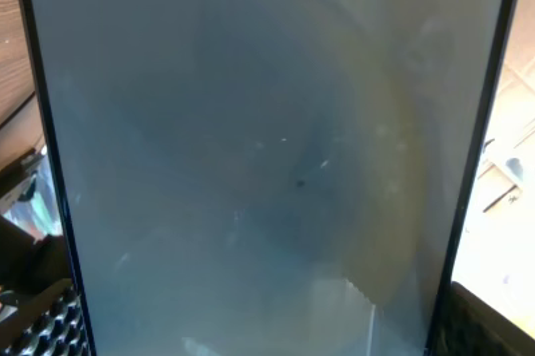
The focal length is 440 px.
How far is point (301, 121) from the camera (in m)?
0.073
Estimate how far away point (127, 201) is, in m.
0.079
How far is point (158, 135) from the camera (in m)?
0.075
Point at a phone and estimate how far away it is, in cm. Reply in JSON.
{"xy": [266, 43], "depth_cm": 6.8}
